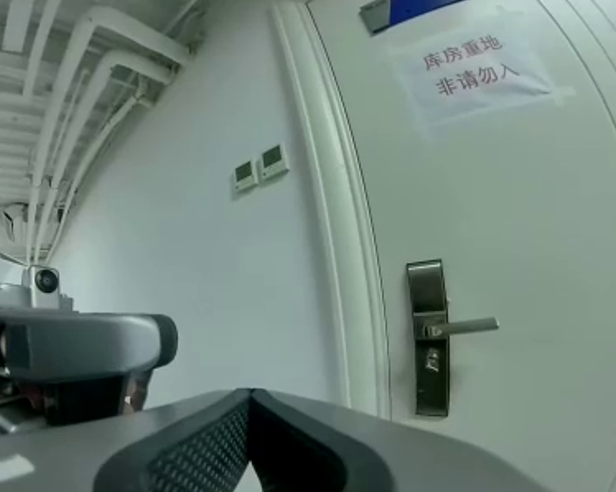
Tell me: the spot at <331, 387> or the spot at <424, 285>, which is nearer the camera?
spot at <424, 285>

Looking at this photo, what's the depth of the spot at <430, 272> (meters)?
0.491

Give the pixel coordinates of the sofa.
not in the image

What's the distance from my viewpoint to the lock plate (meters)?
0.477

